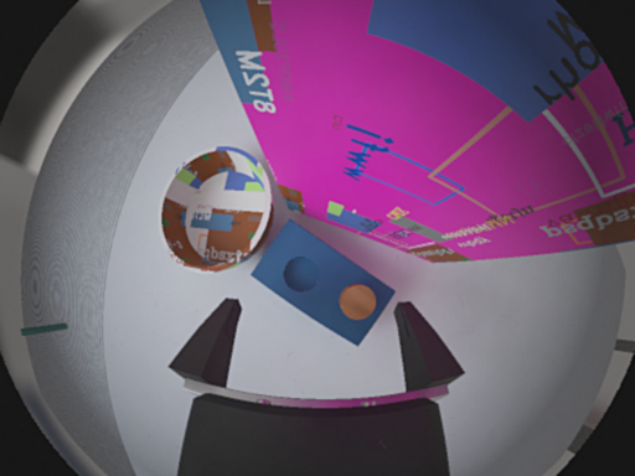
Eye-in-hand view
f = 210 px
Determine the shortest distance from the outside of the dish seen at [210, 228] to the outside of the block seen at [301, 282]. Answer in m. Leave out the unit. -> 0.007
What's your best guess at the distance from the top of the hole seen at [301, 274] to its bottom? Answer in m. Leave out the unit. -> 0.005
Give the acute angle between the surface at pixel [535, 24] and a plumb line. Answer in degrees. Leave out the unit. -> 0
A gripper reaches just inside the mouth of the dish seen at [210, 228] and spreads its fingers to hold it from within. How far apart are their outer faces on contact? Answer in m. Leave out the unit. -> 0.088
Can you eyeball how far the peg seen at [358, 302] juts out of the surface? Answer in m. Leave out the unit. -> 0.009
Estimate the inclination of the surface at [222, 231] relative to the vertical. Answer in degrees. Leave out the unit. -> 90
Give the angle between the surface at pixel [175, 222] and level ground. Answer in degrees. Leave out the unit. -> 81
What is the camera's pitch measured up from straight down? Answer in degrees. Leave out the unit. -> 8
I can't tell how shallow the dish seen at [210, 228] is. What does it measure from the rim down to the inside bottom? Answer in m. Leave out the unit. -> 0.031
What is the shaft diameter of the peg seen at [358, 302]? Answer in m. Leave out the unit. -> 0.022
